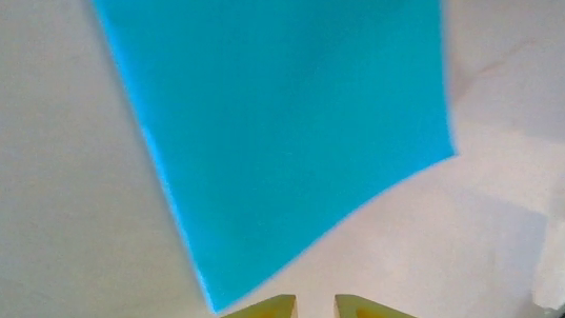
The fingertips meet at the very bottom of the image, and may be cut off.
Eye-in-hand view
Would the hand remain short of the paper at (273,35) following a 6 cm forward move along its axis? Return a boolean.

False

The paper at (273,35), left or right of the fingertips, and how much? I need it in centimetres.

left by 0.9

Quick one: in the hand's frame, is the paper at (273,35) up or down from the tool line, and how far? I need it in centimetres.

up by 5.8

